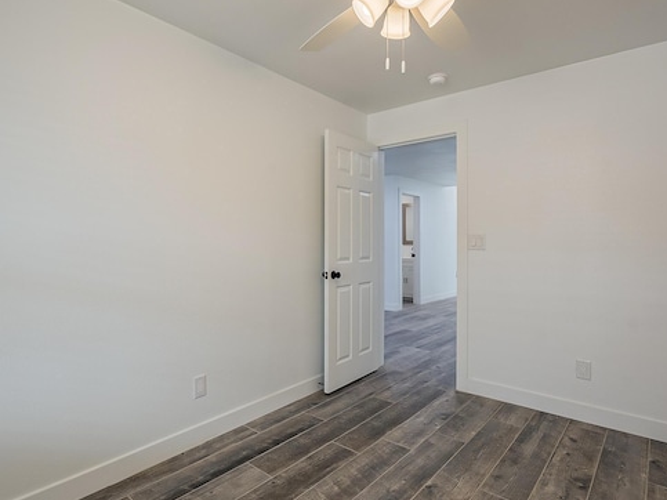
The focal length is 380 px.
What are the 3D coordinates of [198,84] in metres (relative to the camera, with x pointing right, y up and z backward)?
(-0.81, 0.97, -2.24)

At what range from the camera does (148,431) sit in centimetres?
195

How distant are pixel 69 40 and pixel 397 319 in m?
5.16

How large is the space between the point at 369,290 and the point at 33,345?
2.47 meters

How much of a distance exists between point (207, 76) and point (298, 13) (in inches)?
26.3

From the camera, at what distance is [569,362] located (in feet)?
8.89

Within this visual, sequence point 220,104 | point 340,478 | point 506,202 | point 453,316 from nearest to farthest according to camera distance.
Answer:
point 340,478 < point 220,104 < point 506,202 < point 453,316

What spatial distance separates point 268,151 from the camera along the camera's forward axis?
2.67 metres

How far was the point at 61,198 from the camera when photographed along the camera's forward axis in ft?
5.46

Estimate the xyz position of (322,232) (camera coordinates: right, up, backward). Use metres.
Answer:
(-0.10, 0.13, -3.10)

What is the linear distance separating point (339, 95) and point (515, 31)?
4.40ft

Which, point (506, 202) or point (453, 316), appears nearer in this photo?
point (506, 202)

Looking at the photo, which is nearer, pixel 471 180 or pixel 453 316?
pixel 471 180

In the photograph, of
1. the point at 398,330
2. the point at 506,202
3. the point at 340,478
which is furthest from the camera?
the point at 398,330

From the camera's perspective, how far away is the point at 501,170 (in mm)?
2972

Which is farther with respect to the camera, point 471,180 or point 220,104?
point 471,180

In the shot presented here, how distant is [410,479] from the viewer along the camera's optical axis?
191 cm

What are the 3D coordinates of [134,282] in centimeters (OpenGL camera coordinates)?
(-104, -17, -191)

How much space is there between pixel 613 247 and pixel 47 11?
11.0 feet

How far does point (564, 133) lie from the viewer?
9.01 feet

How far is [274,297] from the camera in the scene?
8.86 feet

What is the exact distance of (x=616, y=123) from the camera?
8.46ft

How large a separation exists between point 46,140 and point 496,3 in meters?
2.23
